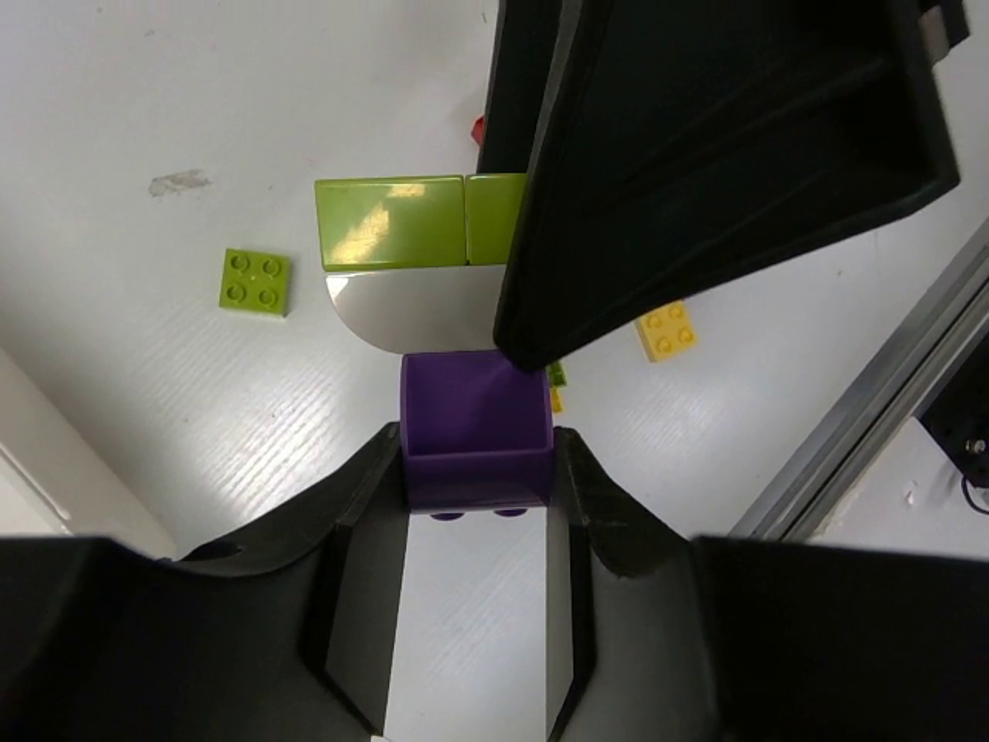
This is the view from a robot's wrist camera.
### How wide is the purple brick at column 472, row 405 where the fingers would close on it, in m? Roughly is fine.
0.03 m

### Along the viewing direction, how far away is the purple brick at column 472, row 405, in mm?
139 mm

